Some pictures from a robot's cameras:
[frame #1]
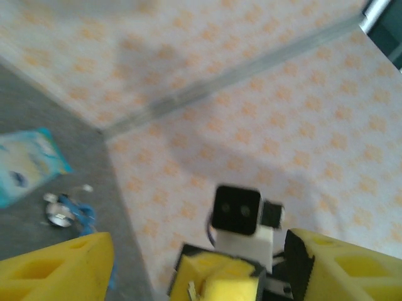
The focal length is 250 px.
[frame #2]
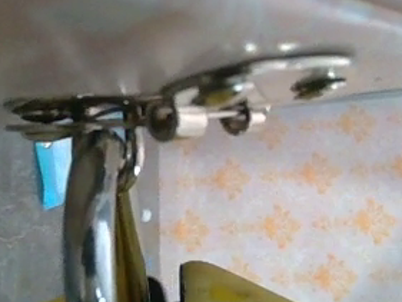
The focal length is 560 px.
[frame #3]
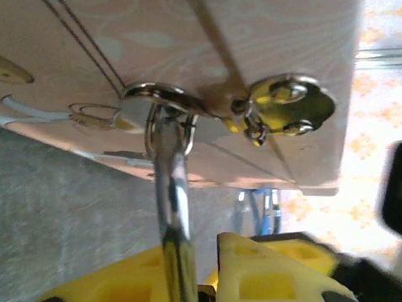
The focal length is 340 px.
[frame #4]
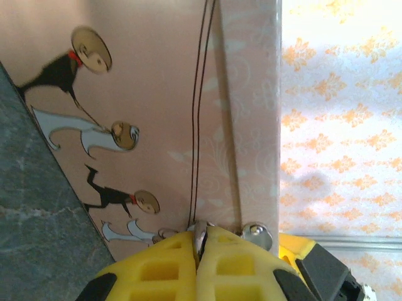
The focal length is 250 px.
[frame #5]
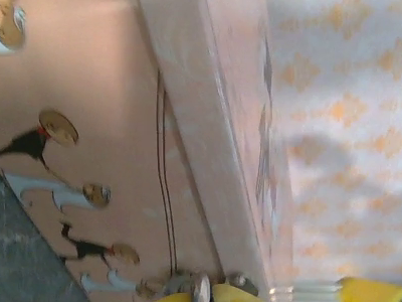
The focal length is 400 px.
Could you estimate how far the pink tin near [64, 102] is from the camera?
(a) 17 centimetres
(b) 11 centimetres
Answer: b
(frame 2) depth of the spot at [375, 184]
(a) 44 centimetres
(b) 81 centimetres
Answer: b
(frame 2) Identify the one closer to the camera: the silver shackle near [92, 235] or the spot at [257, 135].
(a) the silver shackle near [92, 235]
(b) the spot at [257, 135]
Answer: a
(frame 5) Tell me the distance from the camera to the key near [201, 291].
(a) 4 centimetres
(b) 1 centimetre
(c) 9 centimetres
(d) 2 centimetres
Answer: c
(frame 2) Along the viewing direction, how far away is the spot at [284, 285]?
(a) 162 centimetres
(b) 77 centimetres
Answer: b
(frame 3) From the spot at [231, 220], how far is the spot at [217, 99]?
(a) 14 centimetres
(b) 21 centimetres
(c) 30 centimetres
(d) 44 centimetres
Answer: c
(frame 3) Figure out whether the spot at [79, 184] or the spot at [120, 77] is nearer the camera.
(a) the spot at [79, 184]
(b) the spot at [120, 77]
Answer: b
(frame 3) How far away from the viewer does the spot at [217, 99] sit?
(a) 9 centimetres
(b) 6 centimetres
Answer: b
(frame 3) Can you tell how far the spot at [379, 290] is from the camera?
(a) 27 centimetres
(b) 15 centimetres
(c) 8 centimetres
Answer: b
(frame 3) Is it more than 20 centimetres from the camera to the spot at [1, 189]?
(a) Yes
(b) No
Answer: b
